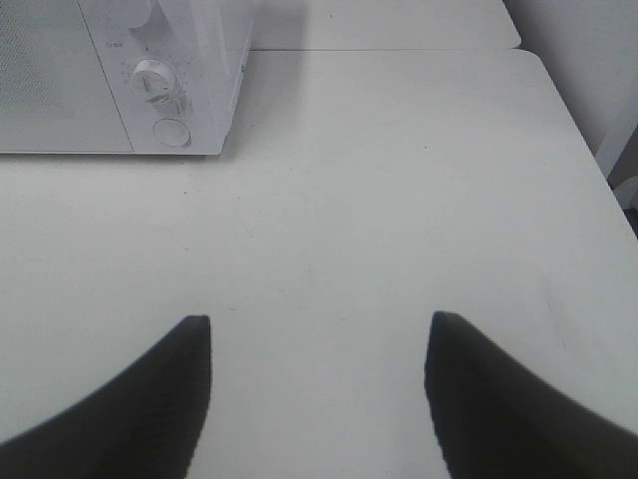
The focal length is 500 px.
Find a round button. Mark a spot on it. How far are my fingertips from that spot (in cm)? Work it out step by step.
Where the fingertips would meet: pixel (319, 349), depth ≈ 12.0 cm
Round button: pixel (171, 132), depth ≈ 50.8 cm
Forward = object depth - fingertip depth = 50.8 - 12.0 = 38.8 cm
Right of the fingertips ≈ -15.0 cm
Down from the fingertips ≈ -12.0 cm
Straight-line distance = √(forward² + right² + down²) = √(38.8² + (-15.0)² + (-12.0)²) = 43.3 cm
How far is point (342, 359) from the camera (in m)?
0.382
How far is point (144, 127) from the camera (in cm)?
50.4
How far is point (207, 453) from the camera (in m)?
0.338
